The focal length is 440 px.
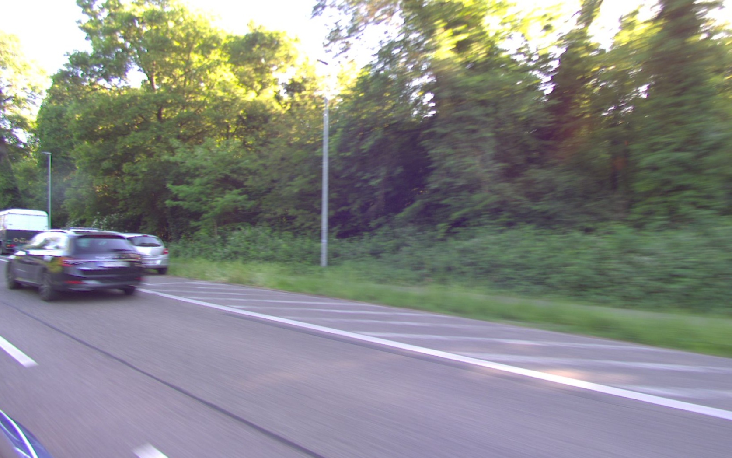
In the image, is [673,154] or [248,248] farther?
[248,248]

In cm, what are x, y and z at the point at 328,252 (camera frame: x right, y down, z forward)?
(-156, 96, 1818)

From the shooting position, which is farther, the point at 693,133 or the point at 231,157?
the point at 231,157

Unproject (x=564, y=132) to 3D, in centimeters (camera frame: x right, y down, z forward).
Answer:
(1178, -557, 2563)

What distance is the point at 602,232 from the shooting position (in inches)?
615

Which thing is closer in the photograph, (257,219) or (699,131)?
(699,131)

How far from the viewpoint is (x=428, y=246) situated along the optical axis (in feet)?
55.3

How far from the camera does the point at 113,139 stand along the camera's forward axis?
106 ft

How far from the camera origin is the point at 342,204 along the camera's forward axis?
2461 centimetres

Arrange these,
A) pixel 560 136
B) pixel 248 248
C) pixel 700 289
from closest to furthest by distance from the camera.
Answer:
pixel 700 289
pixel 248 248
pixel 560 136

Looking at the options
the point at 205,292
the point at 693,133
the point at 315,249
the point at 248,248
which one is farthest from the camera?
the point at 248,248

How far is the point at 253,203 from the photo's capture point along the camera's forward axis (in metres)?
26.8

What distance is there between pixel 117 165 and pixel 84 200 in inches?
371

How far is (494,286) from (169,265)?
871 cm

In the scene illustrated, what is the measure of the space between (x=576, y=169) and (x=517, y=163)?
248 cm

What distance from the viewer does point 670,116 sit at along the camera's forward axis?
1398 cm

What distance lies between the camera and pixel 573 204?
17227 mm

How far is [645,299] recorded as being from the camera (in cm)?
1025

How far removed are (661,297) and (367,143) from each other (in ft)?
39.2

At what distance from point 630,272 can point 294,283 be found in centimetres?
916

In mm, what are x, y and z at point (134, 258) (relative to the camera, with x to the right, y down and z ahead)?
(-4437, 556, 8441)

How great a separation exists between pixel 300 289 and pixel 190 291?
10.2 feet

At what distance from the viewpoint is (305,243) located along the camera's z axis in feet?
67.3
